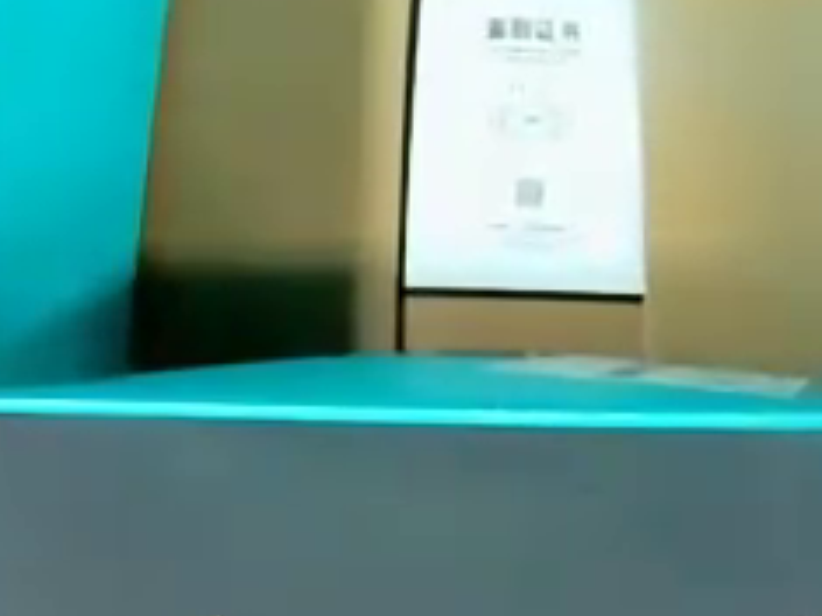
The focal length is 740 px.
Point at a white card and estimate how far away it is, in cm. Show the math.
Location: (522, 92)
Edges: (411, 134), (638, 142)
Size in the image = √((638 - 411)² + (142 - 134)²) = 227 px
Real size ≈ 11.1 cm
Distance = focal length · real size / size in the image = 740 · 11.1 / 227 = 36.2 cm
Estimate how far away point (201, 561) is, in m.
0.349
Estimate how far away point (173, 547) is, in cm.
34.9
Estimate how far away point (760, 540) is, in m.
0.354
